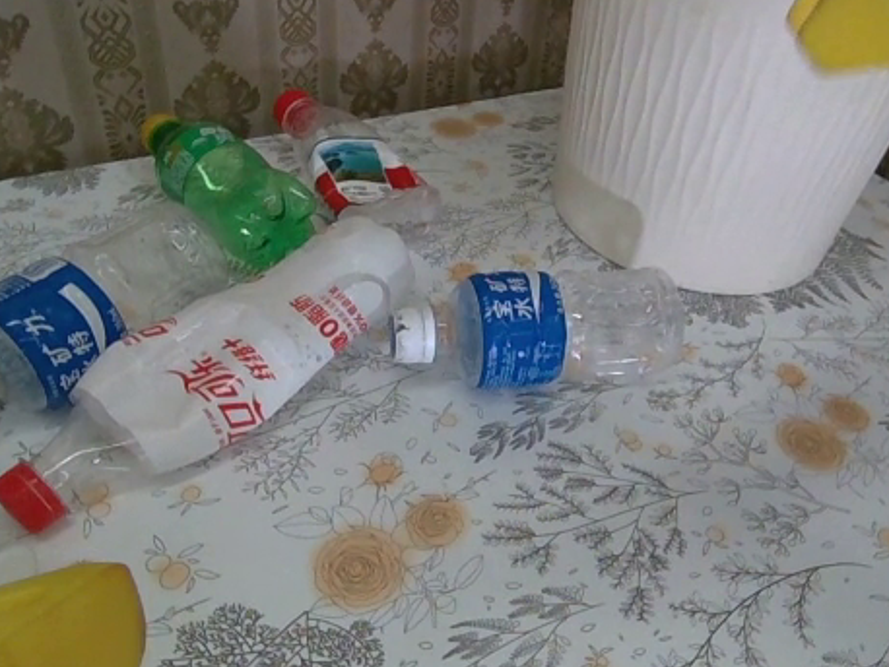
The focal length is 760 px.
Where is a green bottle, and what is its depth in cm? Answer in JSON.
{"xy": [255, 208], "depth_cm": 45.6}
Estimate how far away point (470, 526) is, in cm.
35.9
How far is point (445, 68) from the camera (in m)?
0.716
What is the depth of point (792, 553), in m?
0.370
